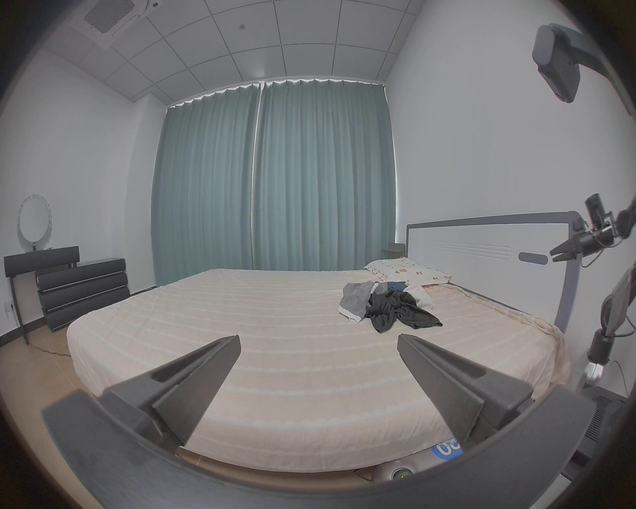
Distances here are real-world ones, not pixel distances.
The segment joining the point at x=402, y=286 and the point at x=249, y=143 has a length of 2.20 metres.
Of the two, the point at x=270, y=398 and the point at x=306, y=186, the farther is the point at x=306, y=186.
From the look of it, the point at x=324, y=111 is 1.77 metres from the camera.
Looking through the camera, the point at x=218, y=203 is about 1.89 metres away.
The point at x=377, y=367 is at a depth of 0.39 metres.
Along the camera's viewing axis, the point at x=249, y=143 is 1.80 metres out.
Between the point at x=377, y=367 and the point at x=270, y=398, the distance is 0.27 metres.
